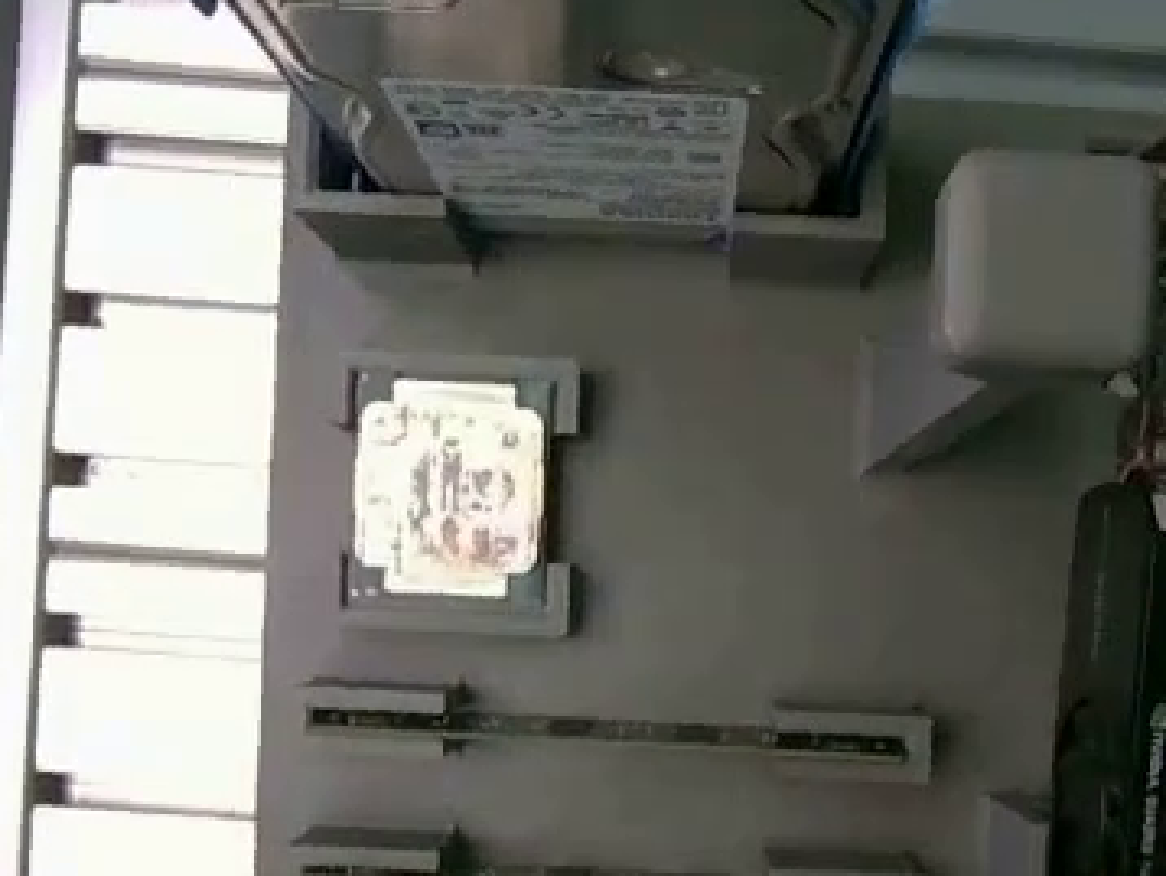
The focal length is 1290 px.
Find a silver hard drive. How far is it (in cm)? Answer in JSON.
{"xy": [542, 60], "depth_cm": 20.0}
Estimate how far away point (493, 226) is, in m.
0.294
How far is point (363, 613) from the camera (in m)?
0.299
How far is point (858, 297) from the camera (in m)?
0.309
